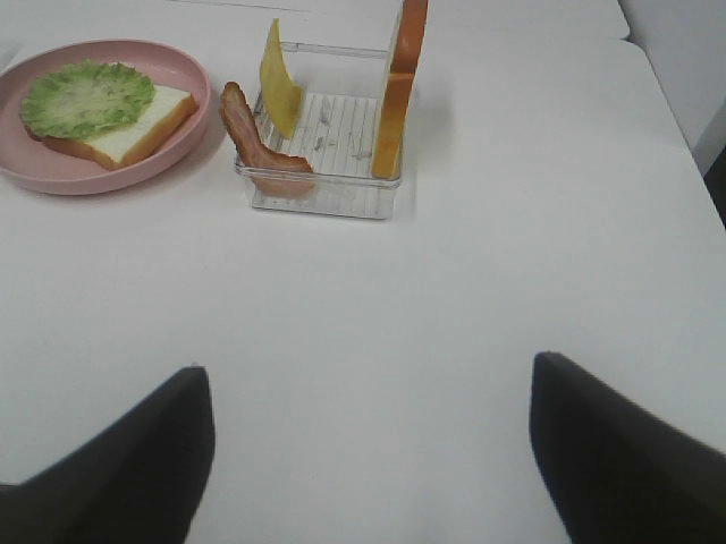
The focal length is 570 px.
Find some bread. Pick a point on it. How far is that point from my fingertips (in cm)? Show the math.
Where the fingertips would meet: at (364, 398), depth ≈ 12.0 cm
Bread: at (119, 147), depth ≈ 47.9 cm
Forward = object depth − fingertip depth = 47.9 − 12.0 = 35.9 cm
Right of the fingertips ≈ -20.5 cm
Down from the fingertips ≈ -11.8 cm
Straight-line distance = √(forward² + right² + down²) = √(35.9² + (-20.5)² + (-11.8)²) = 43.0 cm
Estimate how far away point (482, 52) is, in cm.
64.1
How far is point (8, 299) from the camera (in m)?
0.40
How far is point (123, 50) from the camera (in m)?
0.57
